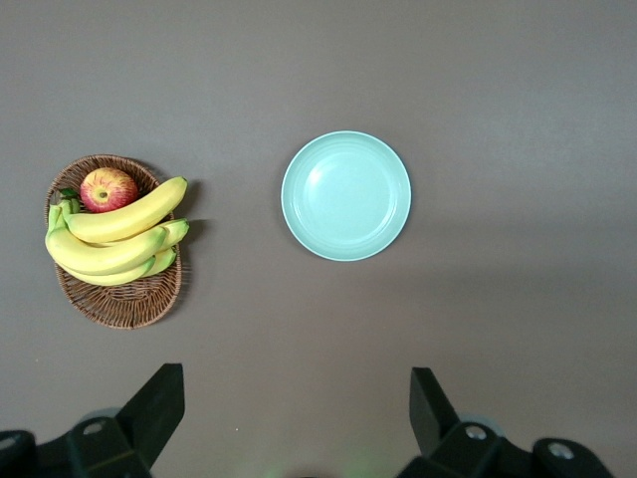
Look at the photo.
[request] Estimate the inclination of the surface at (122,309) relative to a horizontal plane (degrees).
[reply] 31°
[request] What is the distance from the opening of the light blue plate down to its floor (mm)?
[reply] 17 millimeters
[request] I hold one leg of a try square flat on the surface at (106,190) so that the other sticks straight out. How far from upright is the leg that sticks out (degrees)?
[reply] 11°
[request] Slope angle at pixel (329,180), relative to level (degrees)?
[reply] 1°
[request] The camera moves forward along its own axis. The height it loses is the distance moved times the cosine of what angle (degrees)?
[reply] 9°
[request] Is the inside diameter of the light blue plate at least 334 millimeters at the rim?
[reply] No
